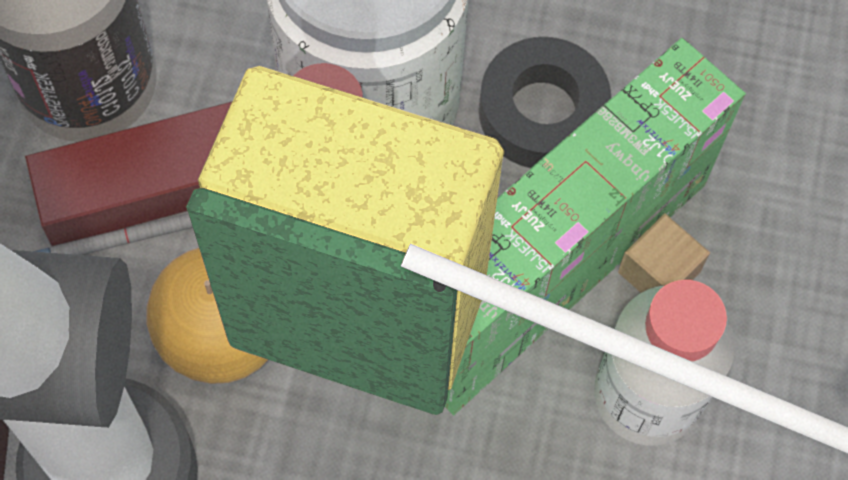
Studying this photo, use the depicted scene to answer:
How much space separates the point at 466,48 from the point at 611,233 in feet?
0.504

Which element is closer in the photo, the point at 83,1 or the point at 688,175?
the point at 83,1

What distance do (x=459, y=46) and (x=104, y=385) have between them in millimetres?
253

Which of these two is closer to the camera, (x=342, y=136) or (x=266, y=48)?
(x=342, y=136)

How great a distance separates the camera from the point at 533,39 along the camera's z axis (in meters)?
0.762

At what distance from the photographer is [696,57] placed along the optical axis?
0.672 metres

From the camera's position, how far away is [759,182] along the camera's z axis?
0.756 metres

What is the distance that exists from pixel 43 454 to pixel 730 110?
1.028 ft

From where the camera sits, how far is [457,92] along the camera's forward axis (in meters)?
0.734

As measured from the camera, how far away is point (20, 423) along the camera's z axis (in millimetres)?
542

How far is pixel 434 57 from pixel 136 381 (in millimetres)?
188

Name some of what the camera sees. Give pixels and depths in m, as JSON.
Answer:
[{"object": "sponge", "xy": [343, 234], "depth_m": 0.348}]

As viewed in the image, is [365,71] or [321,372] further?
[365,71]

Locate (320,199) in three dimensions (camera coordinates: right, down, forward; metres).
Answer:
(-0.023, -0.009, 0.351)

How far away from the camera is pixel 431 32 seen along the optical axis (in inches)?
25.80

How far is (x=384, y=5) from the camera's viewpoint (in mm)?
642

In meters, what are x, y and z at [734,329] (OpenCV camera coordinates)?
(0.143, 0.041, 0.727)

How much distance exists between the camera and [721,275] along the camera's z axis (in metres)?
0.737
